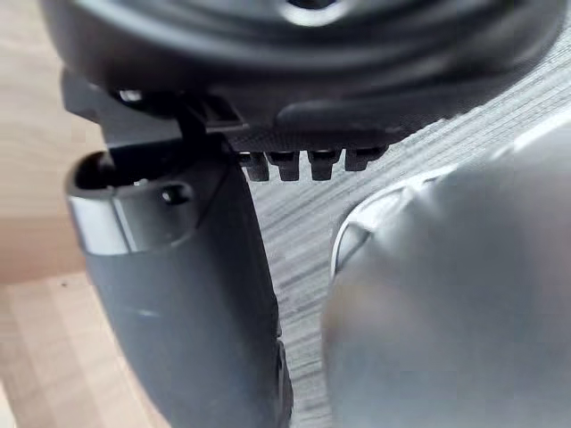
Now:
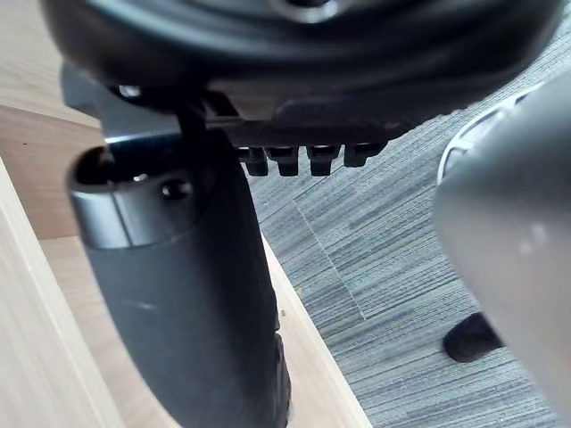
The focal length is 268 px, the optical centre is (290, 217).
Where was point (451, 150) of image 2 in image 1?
[355, 227]
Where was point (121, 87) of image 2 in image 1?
on the gripper
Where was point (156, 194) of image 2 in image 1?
on the gripper
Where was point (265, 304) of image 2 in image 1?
on the gripper
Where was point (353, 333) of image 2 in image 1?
hidden
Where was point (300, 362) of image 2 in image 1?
hidden
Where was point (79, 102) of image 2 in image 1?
on the gripper
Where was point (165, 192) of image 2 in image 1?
on the gripper
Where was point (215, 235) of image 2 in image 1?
on the gripper
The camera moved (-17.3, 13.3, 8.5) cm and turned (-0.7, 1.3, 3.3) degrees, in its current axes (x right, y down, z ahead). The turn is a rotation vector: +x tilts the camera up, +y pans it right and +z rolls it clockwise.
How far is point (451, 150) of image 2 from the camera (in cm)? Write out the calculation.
Same point in image 1: (355, 227)
Lens distortion: small
Corrected for the turn = (355, 227) rotated by (0.7, -1.3, -3.3) degrees = (349, 220)
Parallax in x = 349 - 451 = -102 px
Pixels from centre = 349 - 290 = 59 px
Depth = (focal length * move right - pixels from centre * move ahead) / parallax = (268 * (-17.3) - 59 * 8.5) / (-102) = (-4636.4 - 501.5) / (-102) = -5137.9 / (-102) = 50.4 cm
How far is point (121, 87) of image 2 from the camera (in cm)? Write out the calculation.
Same point in image 1: it moves with the camera, so can't triangulate
Depth by eye ≈ 4.8 cm
